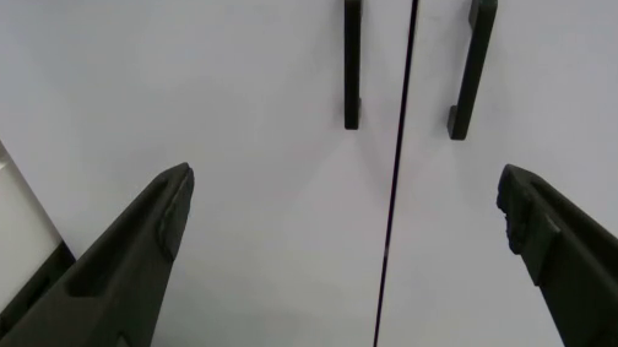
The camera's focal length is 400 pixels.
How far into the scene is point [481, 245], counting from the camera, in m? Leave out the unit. 0.405
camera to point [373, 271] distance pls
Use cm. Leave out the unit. 45.1
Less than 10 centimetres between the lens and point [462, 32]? No.
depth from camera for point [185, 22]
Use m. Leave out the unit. 0.298
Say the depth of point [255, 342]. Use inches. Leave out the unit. 23.2
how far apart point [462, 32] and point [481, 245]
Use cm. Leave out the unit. 22.6
